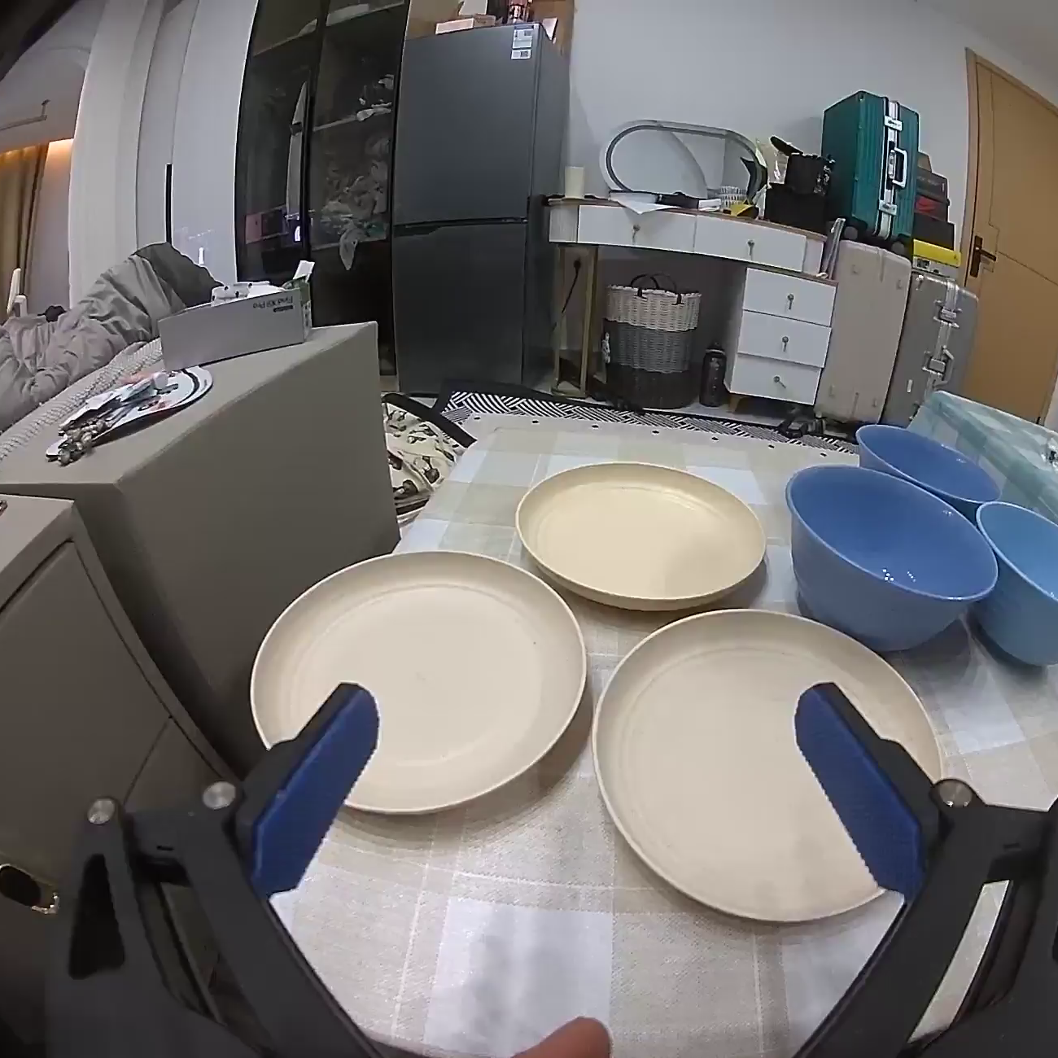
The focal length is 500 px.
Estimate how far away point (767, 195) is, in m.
1.398
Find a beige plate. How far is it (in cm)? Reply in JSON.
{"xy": [471, 659], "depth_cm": 29.9}
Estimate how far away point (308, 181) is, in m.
1.360
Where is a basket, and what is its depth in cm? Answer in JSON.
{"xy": [648, 321], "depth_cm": 160.9}
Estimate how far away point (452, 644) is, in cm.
30.7
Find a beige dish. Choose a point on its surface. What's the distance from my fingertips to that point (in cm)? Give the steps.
Where the fingertips would meet: pixel (586, 669), depth ≈ 13.1 cm
Beige dish: pixel (625, 534), depth ≈ 42.6 cm
Ahead = object depth - fingertip depth = 42.6 - 13.1 = 29.5 cm
Right of the fingertips ≈ 3.3 cm
Down from the fingertips ≈ -3.9 cm
Distance = sqrt(ahead^2 + right^2 + down^2) = sqrt(29.5^2 + 3.3^2 + (-3.9)^2) = 29.9 cm
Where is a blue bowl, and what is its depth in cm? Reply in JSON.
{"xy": [887, 560], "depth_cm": 35.8}
